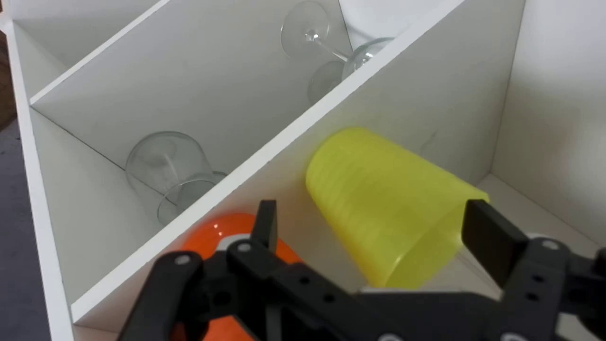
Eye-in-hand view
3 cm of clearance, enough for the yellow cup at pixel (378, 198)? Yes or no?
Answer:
No.
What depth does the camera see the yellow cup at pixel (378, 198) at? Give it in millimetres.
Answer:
175 mm.
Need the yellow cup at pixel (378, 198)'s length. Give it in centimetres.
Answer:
9.6 cm.
